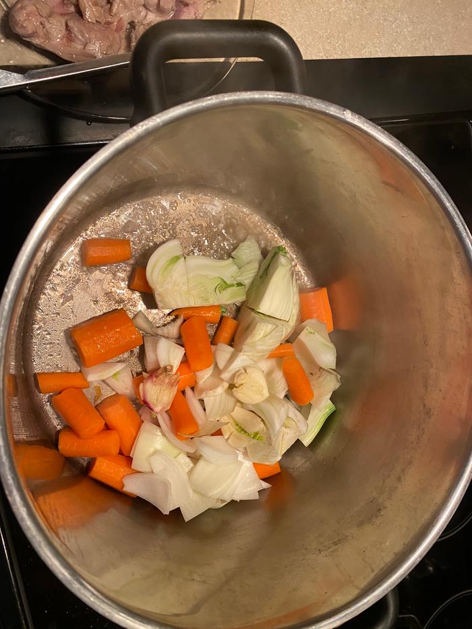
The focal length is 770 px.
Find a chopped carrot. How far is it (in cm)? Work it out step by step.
Pixel: (105, 337)
Edge pixels: (75, 346), (135, 327)
Span in the image = √((135 − 75)² + (346 − 327)²) = 63 px
Physical span ≈ 4.6 cm
Depth = focal length × physical span ÷ span in the image = 770 × 4.6 ÷ 63 = 56.2 cm
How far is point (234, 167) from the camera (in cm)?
58.8
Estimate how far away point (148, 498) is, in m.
0.55
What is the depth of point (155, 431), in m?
0.56
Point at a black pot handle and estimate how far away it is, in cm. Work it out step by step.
Pixel: (210, 48)
Edge pixels: (131, 65), (295, 44)
Span in the image = √((295 − 131)² + (65 − 44)²) = 165 px
Physical span ≈ 10.0 cm
Depth = focal length × physical span ÷ span in the image = 770 × 10.0 ÷ 165 = 46.7 cm
